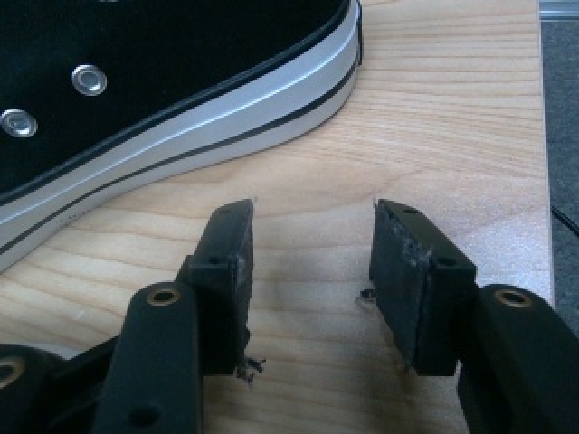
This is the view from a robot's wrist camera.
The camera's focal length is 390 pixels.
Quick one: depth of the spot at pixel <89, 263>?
around 13.4 cm
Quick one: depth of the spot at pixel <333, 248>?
around 12.1 cm
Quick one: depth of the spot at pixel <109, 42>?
around 9.8 cm
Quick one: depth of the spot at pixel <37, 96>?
around 10.0 cm
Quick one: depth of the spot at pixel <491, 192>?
around 12.1 cm
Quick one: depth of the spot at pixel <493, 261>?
around 11.1 cm
